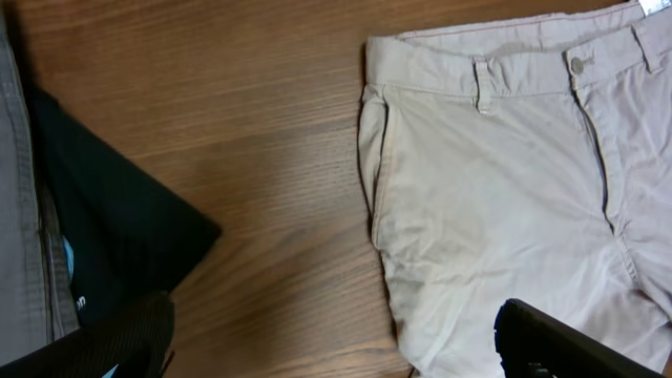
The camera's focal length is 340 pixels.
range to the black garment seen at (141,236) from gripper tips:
0.263 meters.
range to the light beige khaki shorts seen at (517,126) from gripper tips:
0.327 meters.
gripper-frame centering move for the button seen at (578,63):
0.252 meters right, 0.036 meters up.
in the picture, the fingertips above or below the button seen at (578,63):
Below.
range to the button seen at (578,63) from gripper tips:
0.398 meters.
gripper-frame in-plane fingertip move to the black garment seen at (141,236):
0.171 meters left, 0.094 meters down.
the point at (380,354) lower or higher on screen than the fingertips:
Lower.
